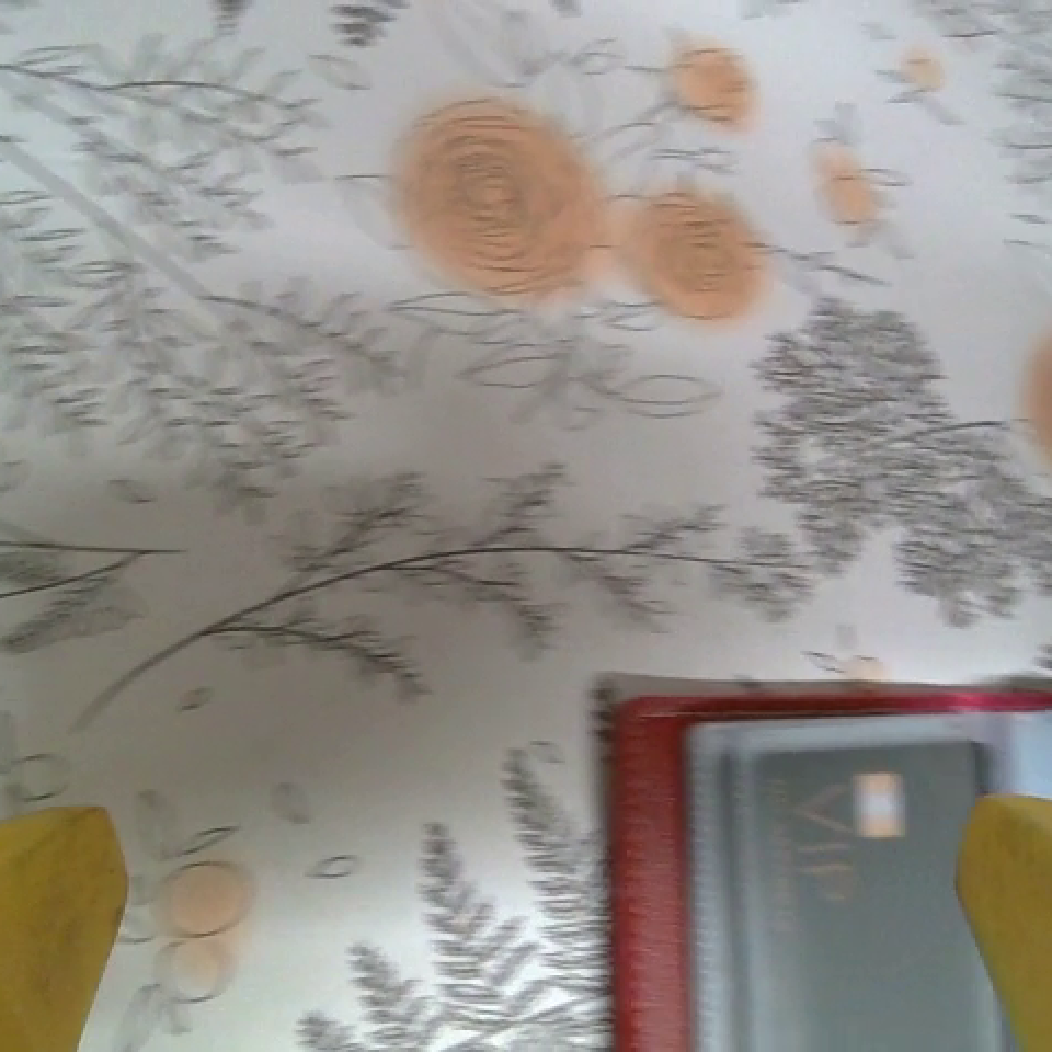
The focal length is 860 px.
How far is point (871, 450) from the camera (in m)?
0.178
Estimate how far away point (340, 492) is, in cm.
14.3
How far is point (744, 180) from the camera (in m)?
0.178
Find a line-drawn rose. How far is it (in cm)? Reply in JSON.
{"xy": [498, 187], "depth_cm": 16.0}
